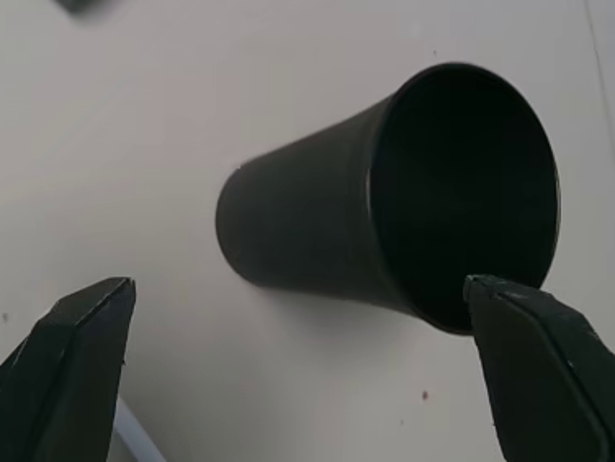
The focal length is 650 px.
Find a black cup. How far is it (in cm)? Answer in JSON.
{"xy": [427, 190], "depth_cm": 23.7}
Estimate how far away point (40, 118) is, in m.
0.243
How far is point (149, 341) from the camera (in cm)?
26.2
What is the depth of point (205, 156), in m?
0.276
